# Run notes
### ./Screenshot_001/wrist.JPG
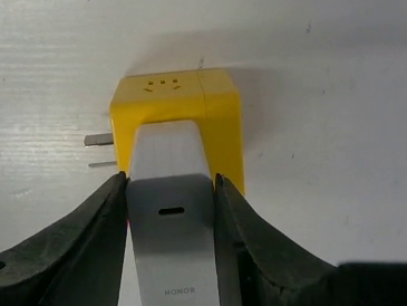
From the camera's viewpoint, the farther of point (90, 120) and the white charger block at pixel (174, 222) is point (90, 120).
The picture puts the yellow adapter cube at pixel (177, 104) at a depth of 7.5 in.
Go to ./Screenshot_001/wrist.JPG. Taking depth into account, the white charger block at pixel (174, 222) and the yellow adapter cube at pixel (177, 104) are 2.5 in apart.
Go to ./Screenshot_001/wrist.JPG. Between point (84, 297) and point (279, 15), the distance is 7.4 in.
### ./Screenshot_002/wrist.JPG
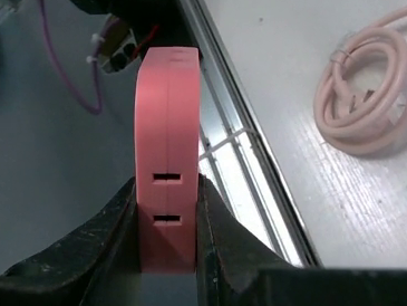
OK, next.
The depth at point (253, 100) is 16.3 in.
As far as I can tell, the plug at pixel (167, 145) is 4.4 in from the camera.
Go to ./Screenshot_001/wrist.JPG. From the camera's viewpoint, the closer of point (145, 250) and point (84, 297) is point (84, 297).
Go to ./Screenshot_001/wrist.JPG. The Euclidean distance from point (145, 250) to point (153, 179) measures 1.0 in.
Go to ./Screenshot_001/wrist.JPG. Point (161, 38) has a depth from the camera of 9.3 in.
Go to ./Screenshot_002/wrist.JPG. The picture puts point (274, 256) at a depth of 3.5 in.
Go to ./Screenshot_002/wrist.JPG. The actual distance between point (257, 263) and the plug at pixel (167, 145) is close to 1.7 in.
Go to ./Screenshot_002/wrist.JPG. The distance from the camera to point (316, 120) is 13.6 in.
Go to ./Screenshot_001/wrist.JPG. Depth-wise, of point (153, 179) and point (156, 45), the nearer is point (153, 179).
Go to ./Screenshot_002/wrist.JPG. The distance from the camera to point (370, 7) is 14.2 in.
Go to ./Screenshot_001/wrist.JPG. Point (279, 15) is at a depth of 9.2 in.
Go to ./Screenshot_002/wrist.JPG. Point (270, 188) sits 15.2 in from the camera.
